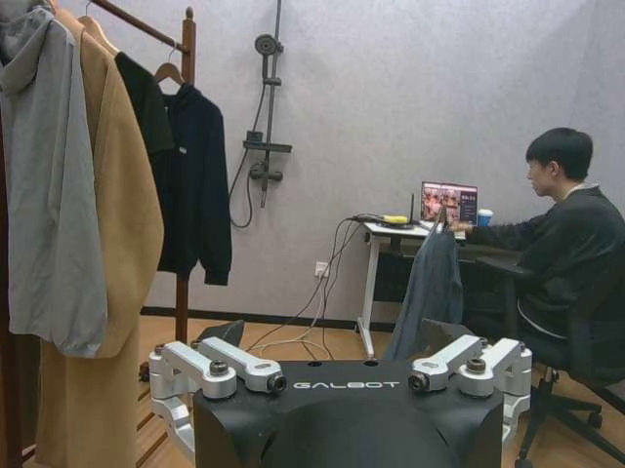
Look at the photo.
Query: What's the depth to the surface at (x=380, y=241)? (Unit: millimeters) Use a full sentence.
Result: The camera is separated from the surface at (x=380, y=241) by 2156 mm.
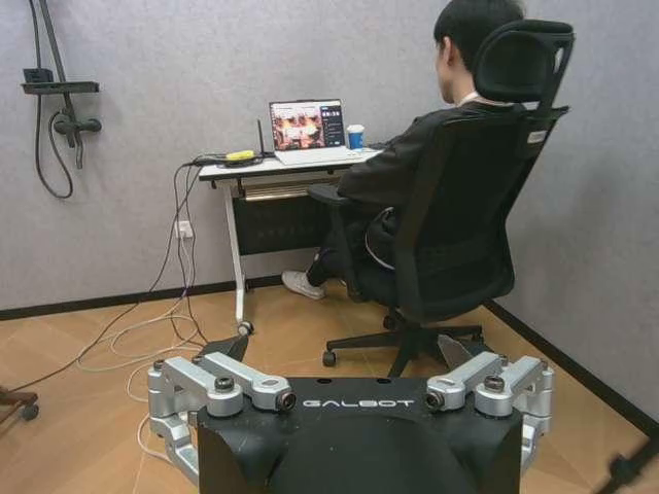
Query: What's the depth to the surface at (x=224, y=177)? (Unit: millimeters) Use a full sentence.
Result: The camera is separated from the surface at (x=224, y=177) by 1591 mm.
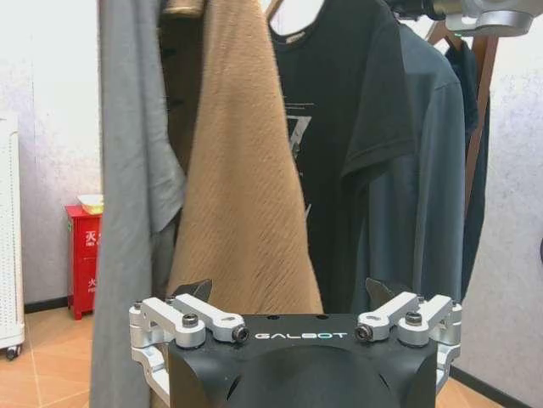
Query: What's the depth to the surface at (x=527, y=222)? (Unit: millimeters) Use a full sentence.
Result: The camera is separated from the surface at (x=527, y=222) by 1301 mm.
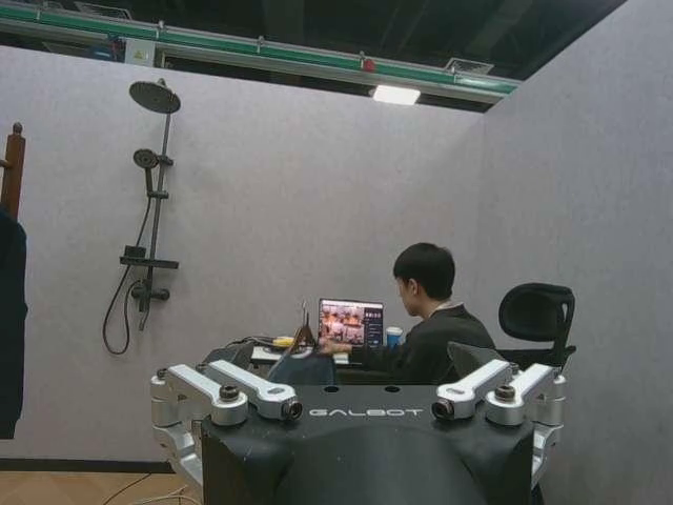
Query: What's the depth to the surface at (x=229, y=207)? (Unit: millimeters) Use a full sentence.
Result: The camera is separated from the surface at (x=229, y=207) by 2283 mm.
